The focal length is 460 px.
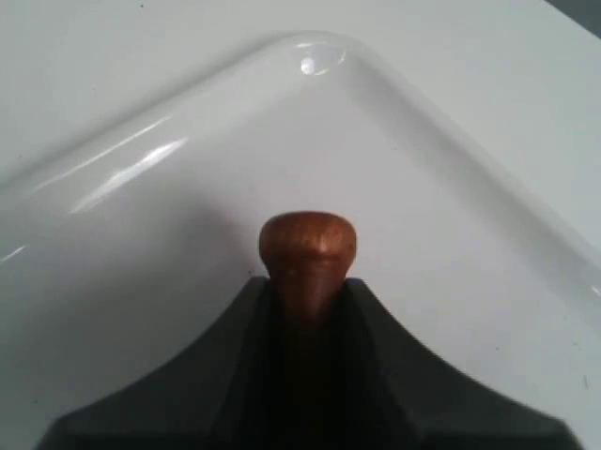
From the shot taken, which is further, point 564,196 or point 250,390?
point 564,196

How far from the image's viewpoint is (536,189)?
18.9 cm

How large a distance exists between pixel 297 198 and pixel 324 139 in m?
0.030

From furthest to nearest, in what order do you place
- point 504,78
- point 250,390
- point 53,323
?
1. point 504,78
2. point 53,323
3. point 250,390

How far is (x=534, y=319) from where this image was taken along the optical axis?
0.540 feet

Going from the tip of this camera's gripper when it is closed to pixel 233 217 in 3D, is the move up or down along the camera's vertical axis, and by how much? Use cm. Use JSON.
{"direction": "up", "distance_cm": 3.0}

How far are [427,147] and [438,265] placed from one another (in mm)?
51

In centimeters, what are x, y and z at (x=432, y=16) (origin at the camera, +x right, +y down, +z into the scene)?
(6.5, -9.3, 22.9)

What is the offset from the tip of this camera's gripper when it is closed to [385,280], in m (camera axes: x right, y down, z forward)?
(0.028, -0.007, 0.043)

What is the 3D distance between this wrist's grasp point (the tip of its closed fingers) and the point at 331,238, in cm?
3.0

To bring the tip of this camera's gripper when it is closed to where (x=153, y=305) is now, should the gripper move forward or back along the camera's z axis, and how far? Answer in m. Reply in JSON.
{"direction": "forward", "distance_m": 0.028}

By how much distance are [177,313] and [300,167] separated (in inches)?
2.75

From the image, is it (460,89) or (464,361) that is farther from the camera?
(460,89)

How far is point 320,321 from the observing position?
0.092 meters

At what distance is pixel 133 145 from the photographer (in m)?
0.168

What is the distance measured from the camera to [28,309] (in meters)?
0.143

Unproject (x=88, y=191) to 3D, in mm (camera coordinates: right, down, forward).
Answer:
(-72, -5, 159)

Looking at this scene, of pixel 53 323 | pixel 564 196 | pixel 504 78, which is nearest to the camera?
pixel 53 323

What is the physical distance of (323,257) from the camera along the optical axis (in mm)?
107

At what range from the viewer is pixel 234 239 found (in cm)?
16.2

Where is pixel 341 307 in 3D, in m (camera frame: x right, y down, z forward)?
(0.009, 0.022, 0.102)

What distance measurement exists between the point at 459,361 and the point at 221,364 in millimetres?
106

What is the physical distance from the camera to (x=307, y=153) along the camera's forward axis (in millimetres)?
182

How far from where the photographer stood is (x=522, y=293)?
16.8 cm

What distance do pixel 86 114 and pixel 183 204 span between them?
54 millimetres

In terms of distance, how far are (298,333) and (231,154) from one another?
10.3cm

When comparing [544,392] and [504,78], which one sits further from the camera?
[504,78]
